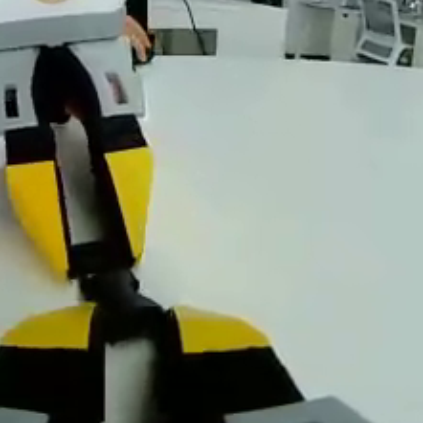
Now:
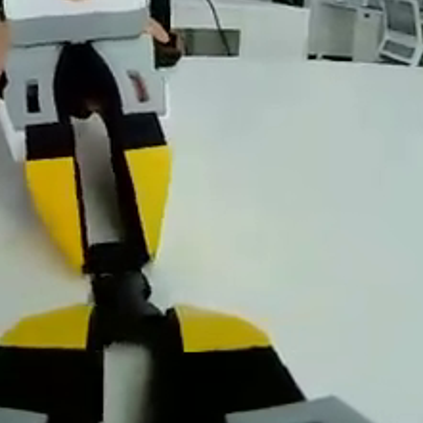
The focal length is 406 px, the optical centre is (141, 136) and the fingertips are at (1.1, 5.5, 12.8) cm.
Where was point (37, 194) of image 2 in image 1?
[18, 198]
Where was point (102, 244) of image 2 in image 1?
[85, 243]
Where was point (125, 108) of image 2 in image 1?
[104, 110]
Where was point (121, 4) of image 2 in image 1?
[97, 6]
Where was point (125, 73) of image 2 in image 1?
[103, 76]
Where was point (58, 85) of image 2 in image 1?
[36, 89]
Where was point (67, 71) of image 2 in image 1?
[45, 75]
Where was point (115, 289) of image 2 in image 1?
[107, 286]
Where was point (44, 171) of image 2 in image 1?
[25, 175]
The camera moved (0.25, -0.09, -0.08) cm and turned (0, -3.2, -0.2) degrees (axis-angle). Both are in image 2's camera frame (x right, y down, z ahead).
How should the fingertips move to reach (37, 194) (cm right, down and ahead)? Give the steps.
In image 1: (18, 198)
Lens distortion: small
Corrected for the turn = (18, 198) rotated by (0, 3.2, 0.2) degrees = (42, 197)
Disparity in x = 42 − 37 = 5 px, too small to triangulate
Estimated depth ≈ 16.7 cm
Right of the camera = (x − centre x) × depth / focal length = (37 − 141) × 16.7 / 406 = -4.3 cm
Down from the camera = (y − centre y) × depth / focal length = (194 − 136) × 16.7 / 406 = 2.4 cm
Offset = (right, down, depth) − fingertips = (-4.3, 2.4, 16.7) − (1.1, 5.5, 12.8) = (-5.4, -3.1, 3.9) cm
Between the fingers? no
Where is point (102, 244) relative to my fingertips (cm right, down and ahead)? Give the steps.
In image 1: (85, 243)
Lens distortion: small
Corrected for the turn = (85, 243) rotated by (0, 3.2, 0.2) degrees = (108, 242)
Disparity in x = 108 − 102 = 6 px, too small to triangulate
Estimated depth ≈ 16.9 cm
Right of the camera = (x − centre x) × depth / focal length = (102 − 141) × 16.9 / 406 = -1.6 cm
Down from the camera = (y − centre y) × depth / focal length = (244 − 136) × 16.9 / 406 = 4.5 cm
Offset = (right, down, depth) − fingertips = (-1.6, 4.5, 16.9) − (1.1, 5.5, 12.8) = (-2.7, -1.0, 4.1) cm
Between the fingers? no
